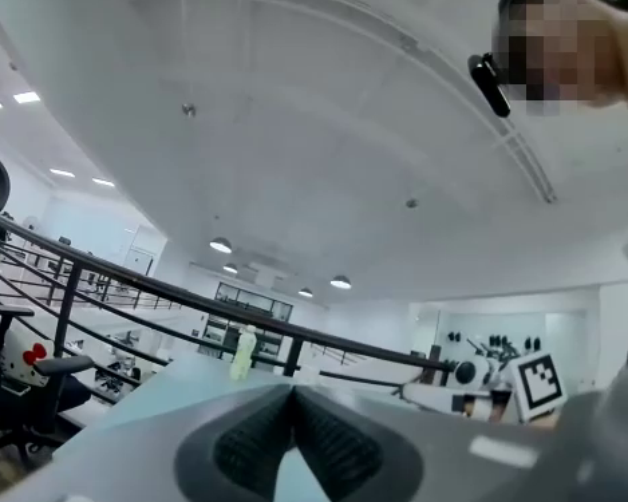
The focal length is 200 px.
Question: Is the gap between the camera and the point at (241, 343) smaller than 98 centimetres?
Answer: Yes.

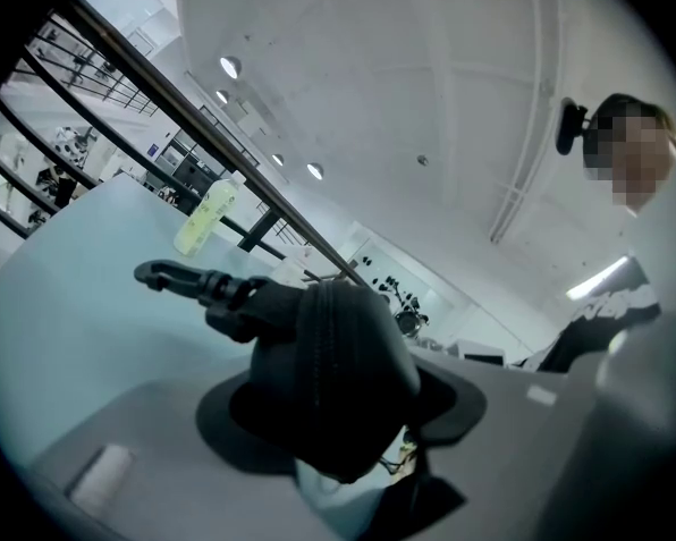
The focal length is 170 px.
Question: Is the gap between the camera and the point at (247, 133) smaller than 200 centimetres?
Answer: No.

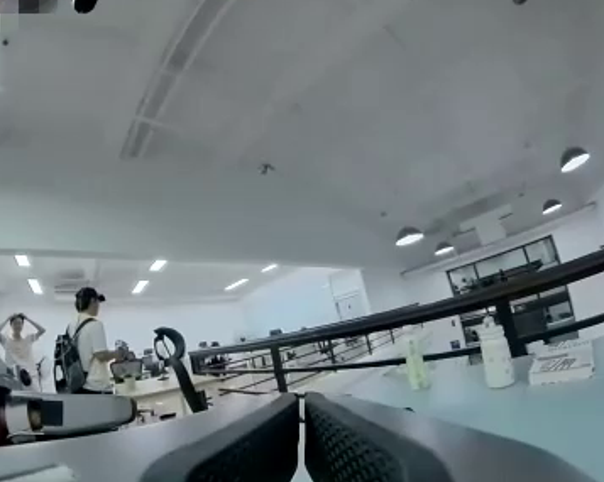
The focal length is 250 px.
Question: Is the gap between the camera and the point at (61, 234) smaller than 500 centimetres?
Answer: Yes.

